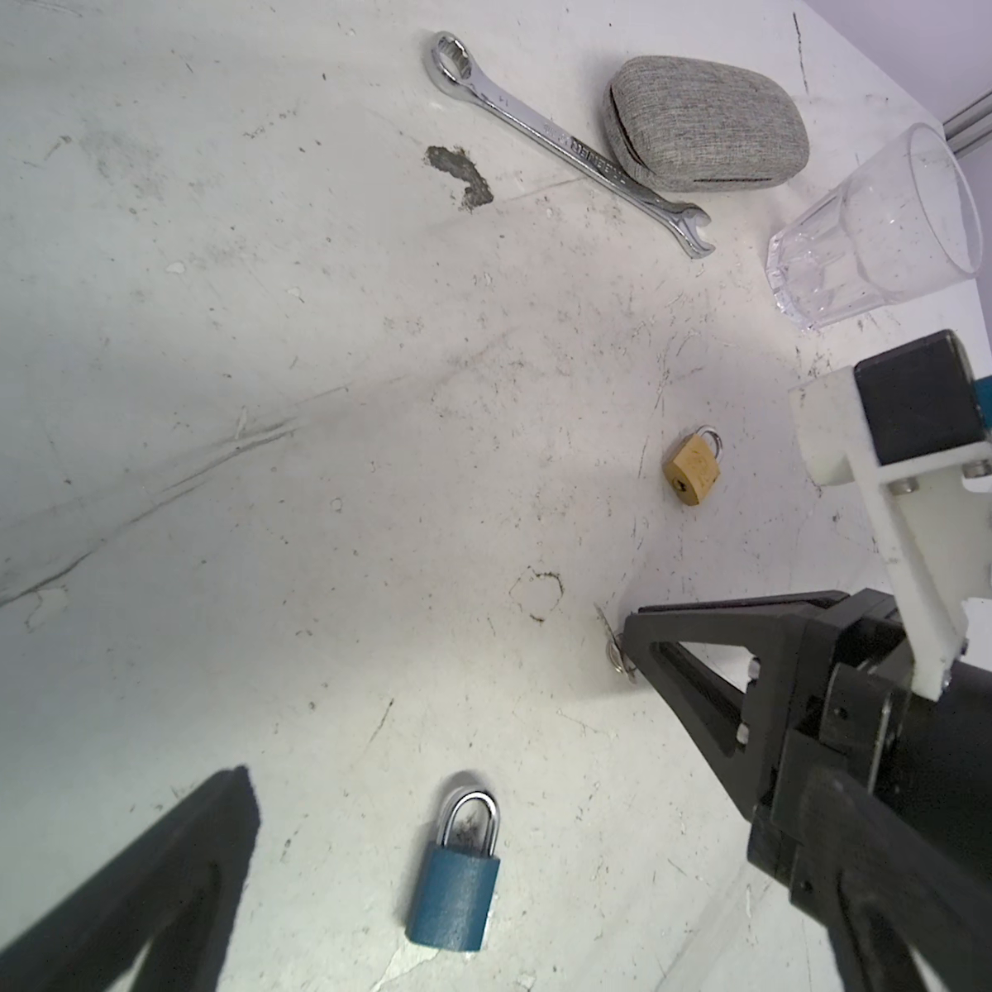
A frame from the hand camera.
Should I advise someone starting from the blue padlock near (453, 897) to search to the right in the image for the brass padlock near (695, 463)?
yes
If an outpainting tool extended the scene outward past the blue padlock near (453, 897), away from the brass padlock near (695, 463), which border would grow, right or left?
left
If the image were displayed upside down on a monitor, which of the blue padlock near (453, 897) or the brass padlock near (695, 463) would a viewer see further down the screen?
the brass padlock
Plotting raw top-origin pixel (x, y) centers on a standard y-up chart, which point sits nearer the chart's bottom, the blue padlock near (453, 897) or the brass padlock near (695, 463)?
the brass padlock
